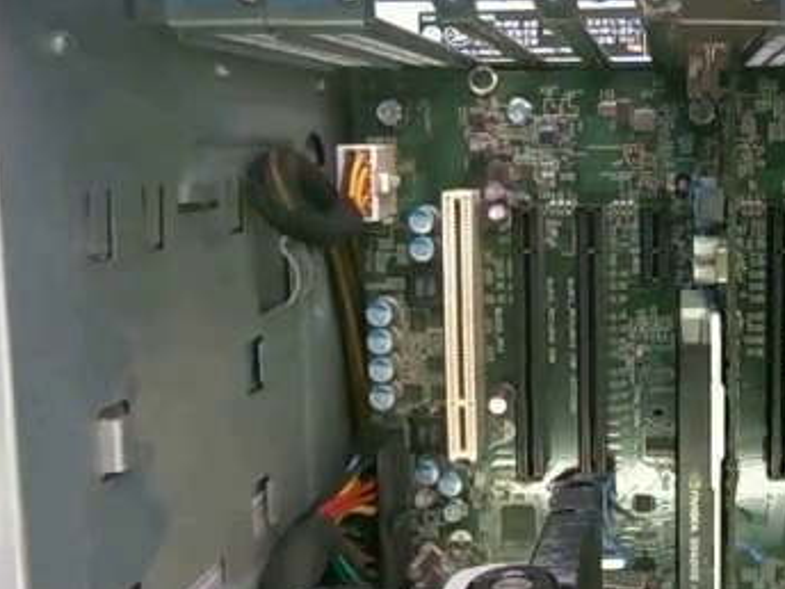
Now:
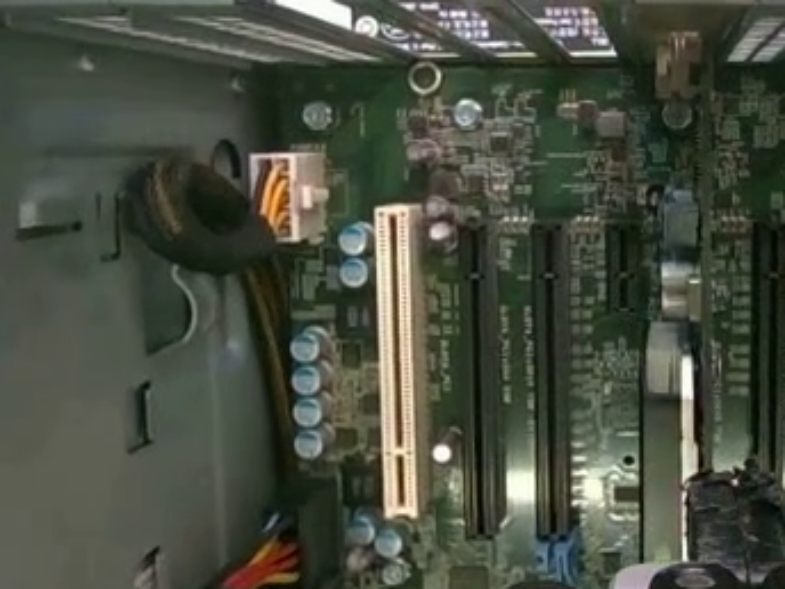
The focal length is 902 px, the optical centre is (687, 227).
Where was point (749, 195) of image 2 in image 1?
[764, 182]
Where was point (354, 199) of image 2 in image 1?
[421, 185]
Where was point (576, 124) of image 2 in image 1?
[613, 120]
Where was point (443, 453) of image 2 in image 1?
[499, 405]
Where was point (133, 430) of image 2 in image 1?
[250, 376]
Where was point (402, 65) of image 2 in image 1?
[463, 68]
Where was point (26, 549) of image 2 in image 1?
[183, 463]
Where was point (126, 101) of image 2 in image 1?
[247, 100]
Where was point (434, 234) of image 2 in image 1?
[492, 215]
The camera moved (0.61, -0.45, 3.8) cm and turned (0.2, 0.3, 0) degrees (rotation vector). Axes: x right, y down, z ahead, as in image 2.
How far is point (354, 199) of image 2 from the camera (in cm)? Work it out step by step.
In image 1: (421, 185)
Lens distortion: small
Without the rotation = (421, 185) rotated by (-0.2, -0.3, 0) degrees = (416, 188)
Parallax in x = 416 - 354 = 62 px
Pixels from centre = 416 - 687 = -271 px
Depth = (focal length · move right - pixels from centre · move ahead) / parallax = (902 · 0.61 - (-271) · 3.8) / 62 = (550.22 - (-1029.8)) / 62 = 1580.02 / 62 = 25.5 cm
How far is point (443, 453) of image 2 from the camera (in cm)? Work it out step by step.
In image 1: (499, 405)
Lens distortion: small
Without the rotation = (499, 405) rotated by (-0.2, -0.3, 0) degrees = (494, 408)
Parallax in x = 494 - 443 = 51 px
Pixels from centre = 494 - 687 = -193 px
Depth = (focal length · move right - pixels from centre · move ahead) / parallax = (902 · 0.61 - (-193) · 3.8) / 51 = (550.22 - (-733.4)) / 51 = 1283.62 / 51 = 25.2 cm
